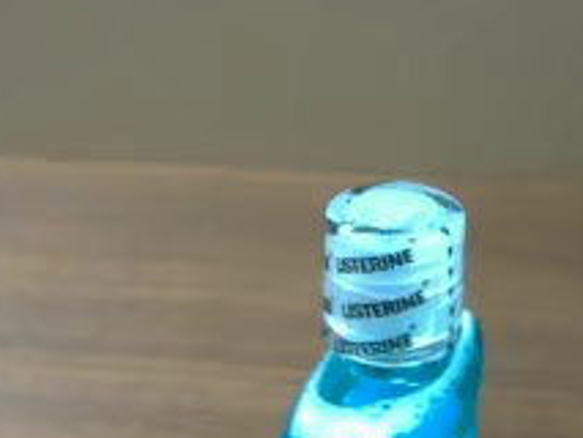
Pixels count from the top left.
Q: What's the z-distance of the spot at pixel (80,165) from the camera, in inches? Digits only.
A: 25.8
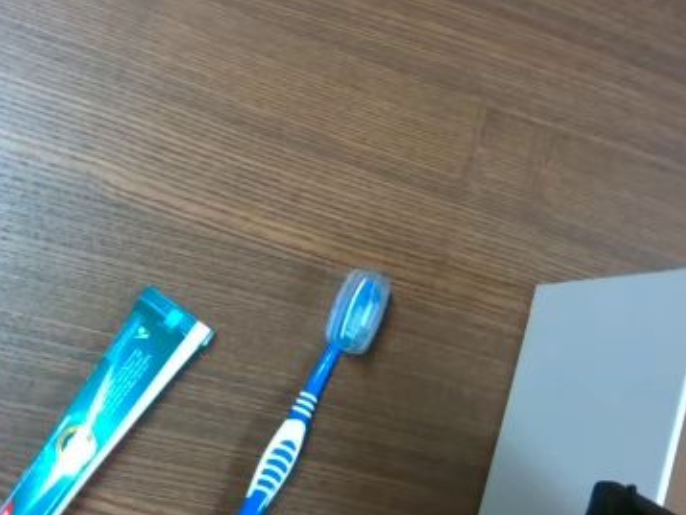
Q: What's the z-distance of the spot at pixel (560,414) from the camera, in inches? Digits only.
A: 10.2
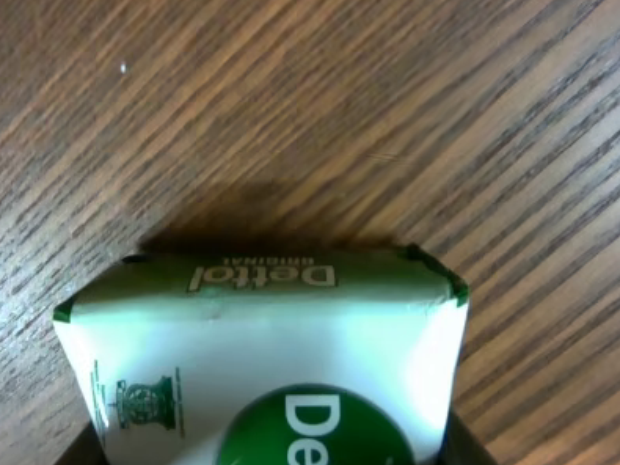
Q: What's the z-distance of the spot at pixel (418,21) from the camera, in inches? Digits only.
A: 3.1
